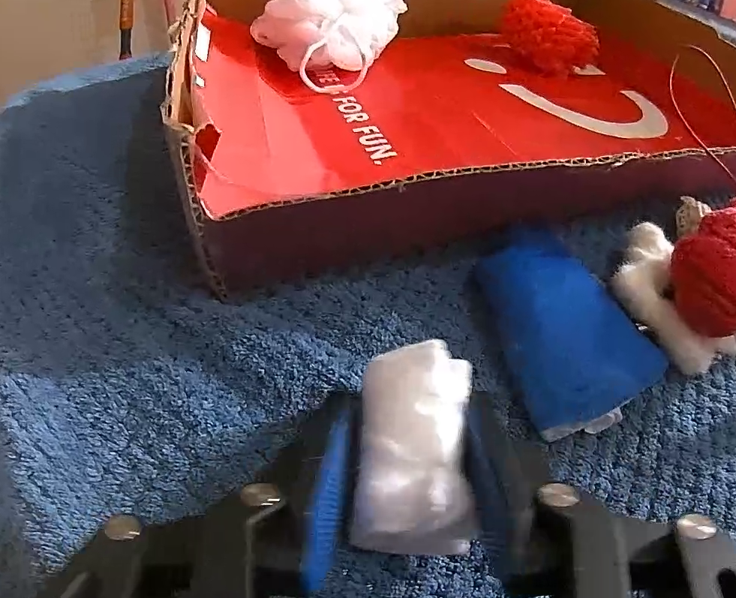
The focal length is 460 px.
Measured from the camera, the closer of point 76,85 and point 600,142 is point 600,142.
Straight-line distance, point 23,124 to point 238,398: 29.1 cm.
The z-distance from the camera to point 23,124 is 24.8 cm.
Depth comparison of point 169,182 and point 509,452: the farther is point 169,182.
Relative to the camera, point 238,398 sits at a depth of 12.3 cm.
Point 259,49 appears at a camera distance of 26.3 cm.
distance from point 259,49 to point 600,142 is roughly 21.8 cm
